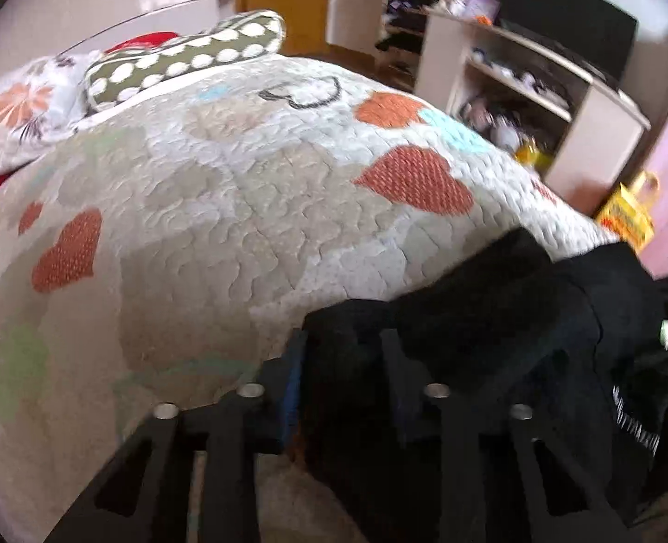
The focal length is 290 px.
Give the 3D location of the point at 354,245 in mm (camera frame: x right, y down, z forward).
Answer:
(13, -16, 175)

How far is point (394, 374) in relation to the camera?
3.28 inches

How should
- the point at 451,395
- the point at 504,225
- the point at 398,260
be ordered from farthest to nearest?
the point at 504,225, the point at 398,260, the point at 451,395

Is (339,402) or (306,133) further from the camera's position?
(306,133)

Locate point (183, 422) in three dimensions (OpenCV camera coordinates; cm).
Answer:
(-4.3, 4.3, 6.5)

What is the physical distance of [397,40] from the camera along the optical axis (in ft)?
4.921

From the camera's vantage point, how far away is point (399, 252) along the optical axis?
0.174 metres

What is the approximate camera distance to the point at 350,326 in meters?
0.123

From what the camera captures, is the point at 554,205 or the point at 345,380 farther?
the point at 554,205

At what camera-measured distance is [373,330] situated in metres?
0.123

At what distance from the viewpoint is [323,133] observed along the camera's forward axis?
245 millimetres

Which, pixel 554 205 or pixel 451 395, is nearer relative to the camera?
pixel 451 395

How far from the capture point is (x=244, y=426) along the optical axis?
0.208 ft

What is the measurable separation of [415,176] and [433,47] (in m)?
1.496

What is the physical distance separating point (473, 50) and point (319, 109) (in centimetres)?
138.1

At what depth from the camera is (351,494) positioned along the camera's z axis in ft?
0.279

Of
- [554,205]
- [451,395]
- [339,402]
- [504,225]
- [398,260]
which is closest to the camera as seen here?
[451,395]

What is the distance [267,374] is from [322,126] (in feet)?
0.796

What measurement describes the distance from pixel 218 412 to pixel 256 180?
0.179 metres

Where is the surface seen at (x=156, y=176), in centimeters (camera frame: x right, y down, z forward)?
(-16.2, -8.5, 21.3)

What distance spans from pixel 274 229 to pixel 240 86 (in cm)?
30.0

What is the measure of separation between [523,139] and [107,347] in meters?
1.552

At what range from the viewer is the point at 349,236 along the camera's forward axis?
17.9cm
